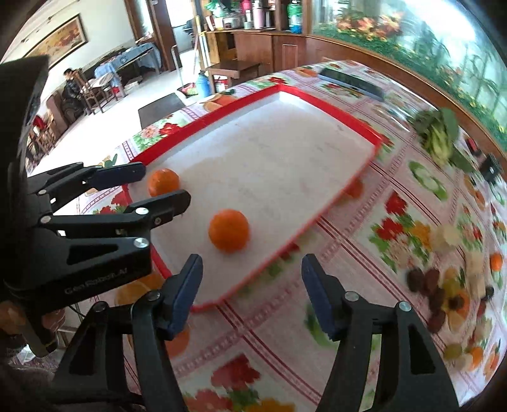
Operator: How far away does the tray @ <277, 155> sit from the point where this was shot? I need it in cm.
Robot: ~23.3 centimetres
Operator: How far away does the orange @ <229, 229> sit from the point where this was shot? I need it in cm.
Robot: ~15.5 centimetres
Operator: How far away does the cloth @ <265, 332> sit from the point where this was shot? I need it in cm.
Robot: ~13.8 centimetres
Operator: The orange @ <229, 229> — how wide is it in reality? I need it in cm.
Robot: ~3.4 centimetres
